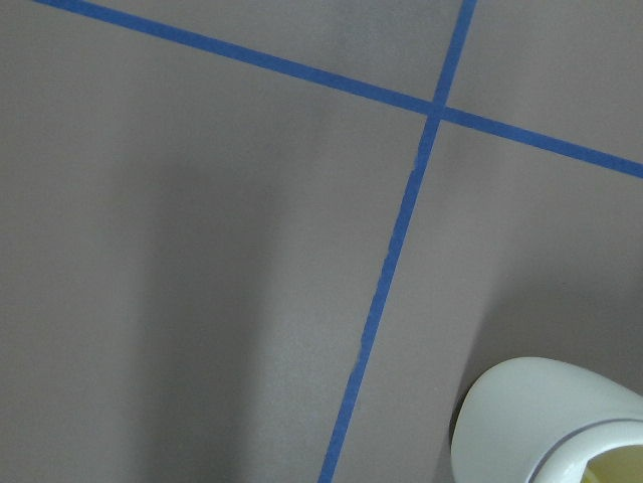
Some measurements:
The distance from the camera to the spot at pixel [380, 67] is 34 centimetres.
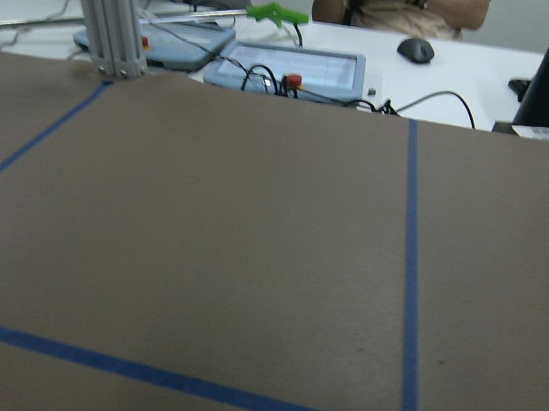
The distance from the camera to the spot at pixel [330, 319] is 30 centimetres.
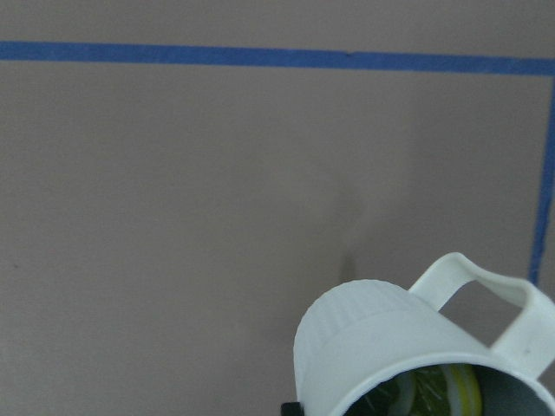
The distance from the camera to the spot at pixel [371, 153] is 24 centimetres.
